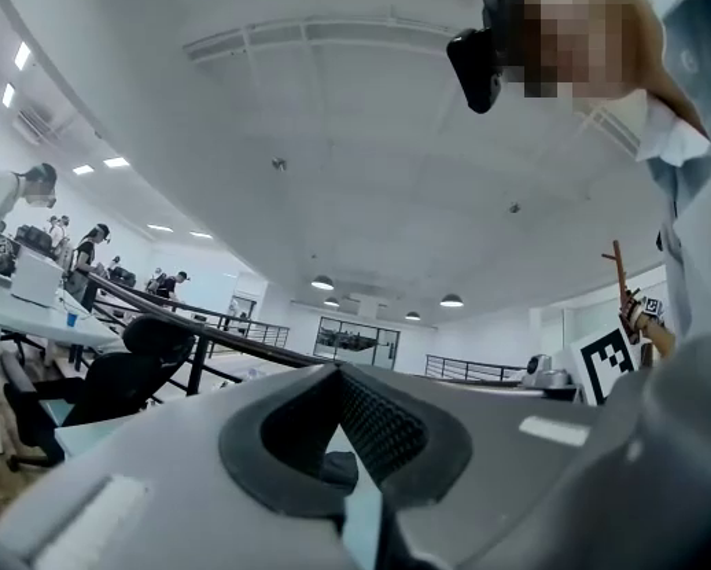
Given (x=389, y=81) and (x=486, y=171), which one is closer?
(x=389, y=81)

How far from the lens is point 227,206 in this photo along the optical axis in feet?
9.419

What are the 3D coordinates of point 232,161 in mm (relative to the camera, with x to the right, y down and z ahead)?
(-1855, -1865, 2503)

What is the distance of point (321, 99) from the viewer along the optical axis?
1.940 meters

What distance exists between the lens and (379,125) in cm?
223.9

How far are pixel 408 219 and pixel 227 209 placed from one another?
3413 mm

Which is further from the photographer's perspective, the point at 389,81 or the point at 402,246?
the point at 402,246

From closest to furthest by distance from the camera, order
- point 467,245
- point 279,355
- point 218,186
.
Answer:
point 279,355
point 218,186
point 467,245

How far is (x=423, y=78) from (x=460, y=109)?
0.574 meters

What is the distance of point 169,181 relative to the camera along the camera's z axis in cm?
174.2

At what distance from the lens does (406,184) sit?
3.200 m

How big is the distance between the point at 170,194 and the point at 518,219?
5565 millimetres

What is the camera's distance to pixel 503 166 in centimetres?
240.1

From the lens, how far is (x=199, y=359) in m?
1.019

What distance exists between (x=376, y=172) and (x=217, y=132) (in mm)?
2459

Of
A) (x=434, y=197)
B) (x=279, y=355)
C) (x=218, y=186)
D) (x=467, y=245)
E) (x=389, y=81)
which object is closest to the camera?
(x=279, y=355)

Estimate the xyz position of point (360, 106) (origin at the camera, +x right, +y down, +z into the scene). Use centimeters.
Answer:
(10.0, -216.4, 200.5)

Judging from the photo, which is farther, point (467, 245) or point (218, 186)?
point (467, 245)

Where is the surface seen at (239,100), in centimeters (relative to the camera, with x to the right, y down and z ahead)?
(-151.1, -243.3, 187.9)

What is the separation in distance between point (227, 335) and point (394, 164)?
3.095 metres

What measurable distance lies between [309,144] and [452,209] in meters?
2.738

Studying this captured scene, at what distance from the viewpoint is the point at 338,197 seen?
3788 millimetres

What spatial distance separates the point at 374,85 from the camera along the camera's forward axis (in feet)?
5.645
